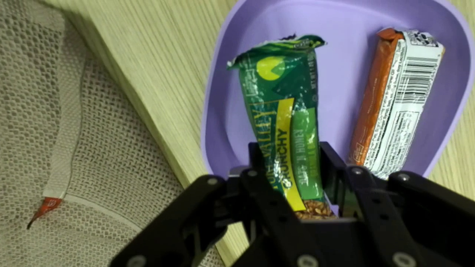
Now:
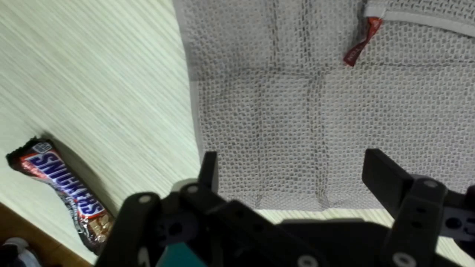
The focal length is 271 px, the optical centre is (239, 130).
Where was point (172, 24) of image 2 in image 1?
out of view
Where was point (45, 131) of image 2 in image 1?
out of view
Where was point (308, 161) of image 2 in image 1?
out of view
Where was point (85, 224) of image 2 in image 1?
out of view
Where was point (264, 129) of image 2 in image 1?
out of view
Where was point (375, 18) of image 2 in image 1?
[53, 198]
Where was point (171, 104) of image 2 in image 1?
out of view
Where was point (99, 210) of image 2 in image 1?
out of view
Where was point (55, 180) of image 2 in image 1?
out of view
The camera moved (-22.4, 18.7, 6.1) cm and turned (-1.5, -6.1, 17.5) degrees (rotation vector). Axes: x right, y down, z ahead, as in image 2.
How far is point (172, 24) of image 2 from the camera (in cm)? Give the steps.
In image 1: out of view, so can't triangulate
Depth ≈ 21.6 cm
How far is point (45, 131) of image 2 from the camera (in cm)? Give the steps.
In image 1: out of view, so can't triangulate
Depth ≈ 25.0 cm
